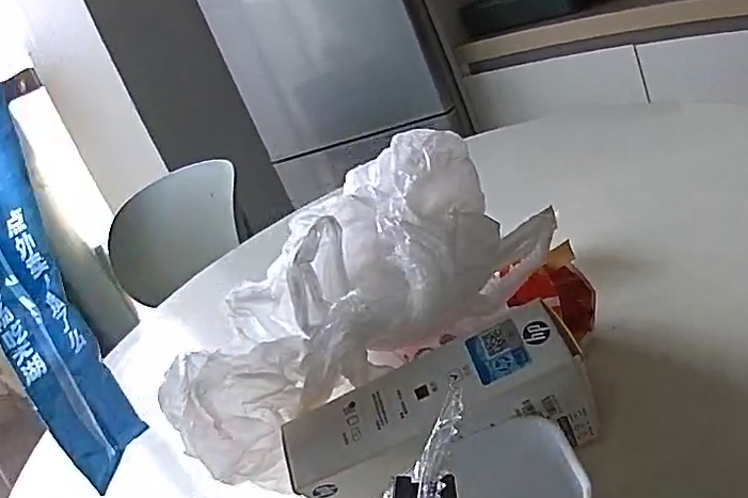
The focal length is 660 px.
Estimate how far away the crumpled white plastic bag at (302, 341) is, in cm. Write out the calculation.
True span ≈ 15.6 cm
Edge pixels: (182, 438), (484, 195)
Span in pixels = √((484 − 182)² + (438 − 195)²) = 388 px
Depth = focal length × true span / span in pixels = 660 × 15.6 / 388 = 26.5 cm
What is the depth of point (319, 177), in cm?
153.5
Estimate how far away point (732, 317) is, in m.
0.335
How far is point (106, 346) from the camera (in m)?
1.894
